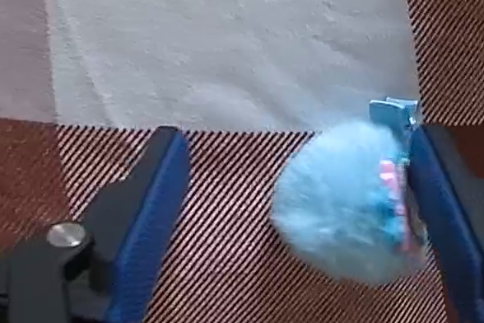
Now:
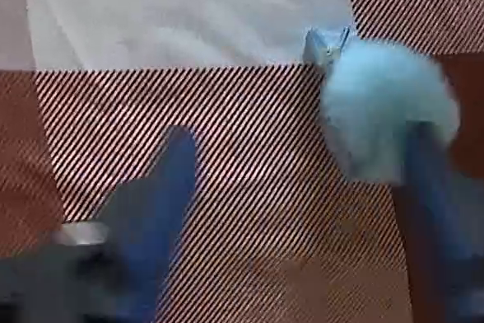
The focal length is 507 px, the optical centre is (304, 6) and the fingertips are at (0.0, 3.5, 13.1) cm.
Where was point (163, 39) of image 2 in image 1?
[206, 96]
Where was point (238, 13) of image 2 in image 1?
[293, 72]
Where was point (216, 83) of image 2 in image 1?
[264, 150]
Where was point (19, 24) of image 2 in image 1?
[39, 66]
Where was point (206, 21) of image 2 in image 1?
[256, 78]
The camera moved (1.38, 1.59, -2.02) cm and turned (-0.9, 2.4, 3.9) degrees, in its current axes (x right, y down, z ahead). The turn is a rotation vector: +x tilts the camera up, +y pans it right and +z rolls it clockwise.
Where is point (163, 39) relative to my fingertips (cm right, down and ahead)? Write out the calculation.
Same point in image 1: (206, 96)
Lens distortion: small
Without the rotation = (206, 96) rotated by (0.9, -2.4, -3.9) degrees = (190, 96)
Disparity in y = 96 - 39 = 57 px
Pixels from centre = 96 - 6 = 90 px
Depth = (focal length · move down - pixels from centre · move ahead) / disparity = (507 · 1.59 - 90 · (-2.02)) / 57 = (806.13 - (-181.8)) / 57 = 987.93 / 57 = 17.3 cm
Right of the camera ≈ -5.0 cm
Down from the camera ≈ 1.1 cm
From the fingertips = (right, down, depth) - fingertips = (-5.0, 1.1, 17.3) - (0.0, 3.5, 13.1) = (-5.0, -2.4, 4.2) cm
Is that point where the fingertips would close? no
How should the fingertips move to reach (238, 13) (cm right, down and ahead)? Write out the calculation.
Same point in image 1: (293, 72)
Lens distortion: small
Without the rotation = (293, 72) rotated by (0.9, -2.4, -3.9) degrees = (276, 65)
Disparity in y = 65 - 13 = 52 px
Pixels from centre = 65 - 6 = 59 px
Depth = (focal length · move down - pixels from centre · move ahead) / disparity = (507 · 1.59 - 59 · (-2.02)) / 52 = (806.13 - (-119.18)) / 52 = 925.31 / 52 = 17.8 cm
Right of the camera = (x - centre x) · depth / focal length = (238 - 304) · 17.8 / 507 = -2.3 cm
Down from the camera = (y - centre y) · depth / focal length = (13 - 6) · 17.8 / 507 = 0.2 cm
From the fingertips = (right, down, depth) - fingertips = (-2.3, 0.2, 17.8) - (0.0, 3.5, 13.1) = (-2.3, -3.3, 4.7) cm
Is that point where the fingertips would close? no
